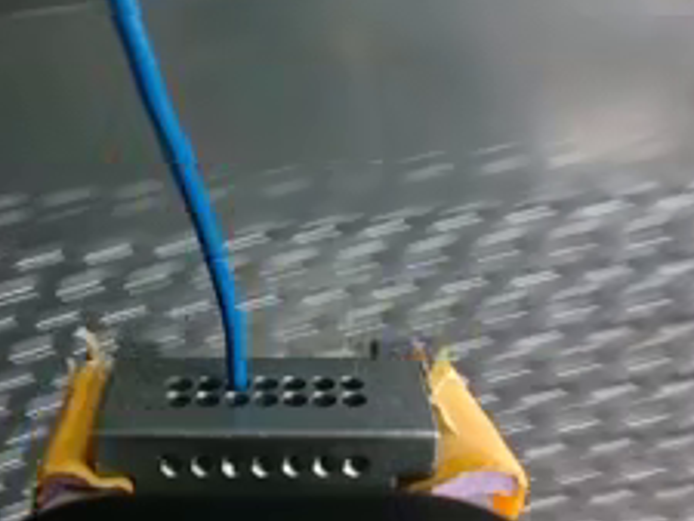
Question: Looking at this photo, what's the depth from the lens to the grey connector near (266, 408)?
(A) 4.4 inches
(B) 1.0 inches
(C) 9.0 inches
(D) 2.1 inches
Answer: (A) 4.4 inches

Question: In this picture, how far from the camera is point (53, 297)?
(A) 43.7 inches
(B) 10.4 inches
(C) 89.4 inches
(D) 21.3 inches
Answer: (B) 10.4 inches

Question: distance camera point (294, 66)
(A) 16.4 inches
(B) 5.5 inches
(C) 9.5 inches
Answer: (C) 9.5 inches

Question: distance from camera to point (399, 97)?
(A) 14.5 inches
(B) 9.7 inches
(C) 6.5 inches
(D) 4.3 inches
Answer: (B) 9.7 inches

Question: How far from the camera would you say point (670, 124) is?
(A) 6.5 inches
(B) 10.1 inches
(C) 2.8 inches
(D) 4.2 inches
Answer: (B) 10.1 inches

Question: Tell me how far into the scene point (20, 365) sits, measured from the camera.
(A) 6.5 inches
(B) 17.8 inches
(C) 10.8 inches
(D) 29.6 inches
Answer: (C) 10.8 inches

